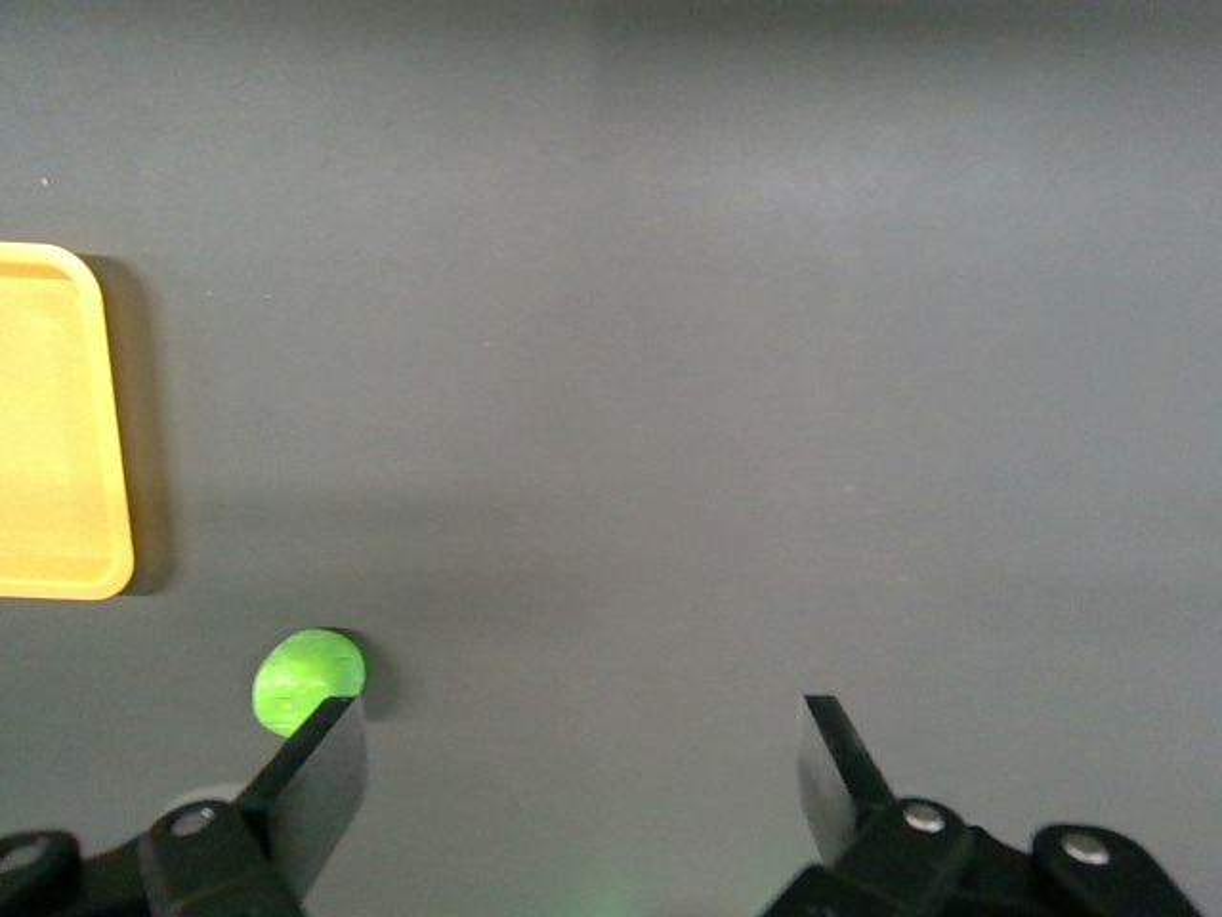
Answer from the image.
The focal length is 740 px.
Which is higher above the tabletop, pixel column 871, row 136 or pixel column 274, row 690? pixel column 274, row 690
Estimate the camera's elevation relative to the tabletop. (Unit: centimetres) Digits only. 54.7
